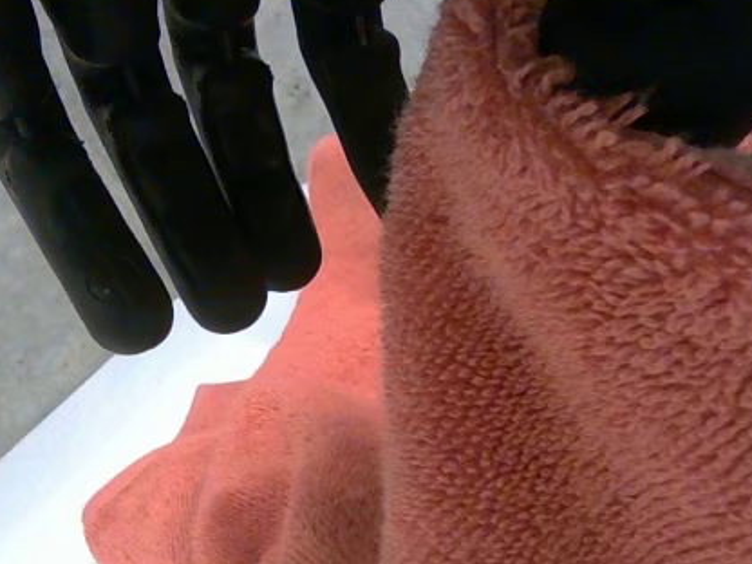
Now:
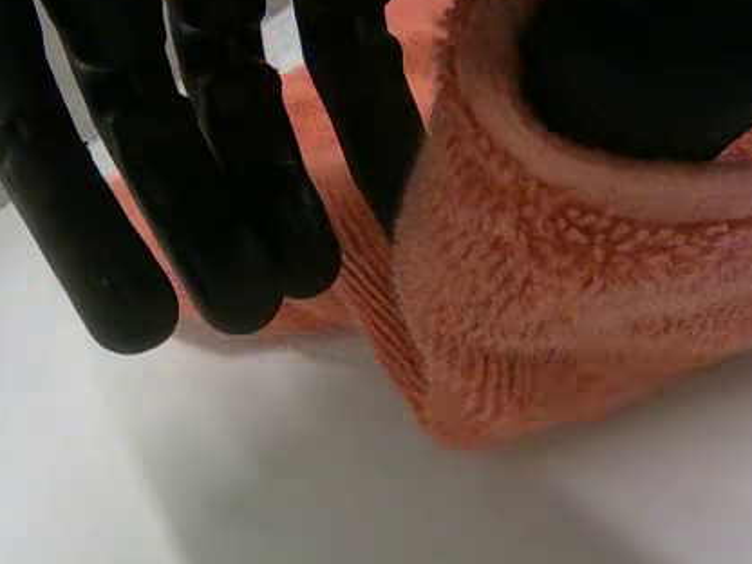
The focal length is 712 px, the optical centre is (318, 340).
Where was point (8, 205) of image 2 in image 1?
[0, 461]
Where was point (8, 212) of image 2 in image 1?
[1, 472]
